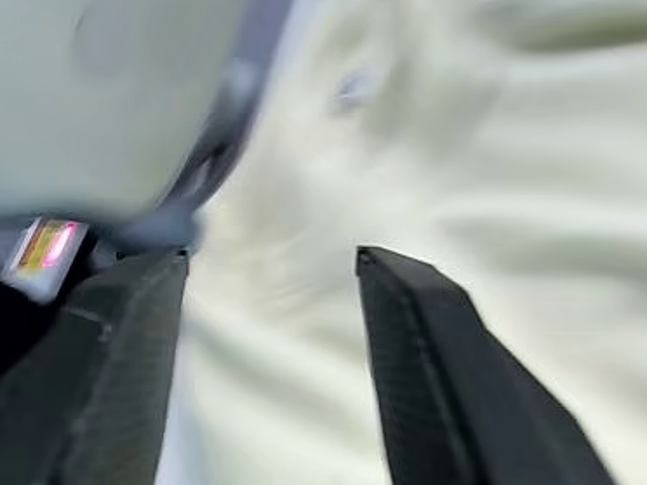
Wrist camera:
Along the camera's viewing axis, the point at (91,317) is 6.7 cm out.
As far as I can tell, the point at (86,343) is 6.3 cm from the camera.
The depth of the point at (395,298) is 7.6 cm.
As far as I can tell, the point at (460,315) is 7.2 cm from the camera.
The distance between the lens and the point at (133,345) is 6.6 cm.
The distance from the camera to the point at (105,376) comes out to 5.9 cm.
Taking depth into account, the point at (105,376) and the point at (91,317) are 1.1 cm apart.
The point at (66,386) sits 5.7 cm from the camera.
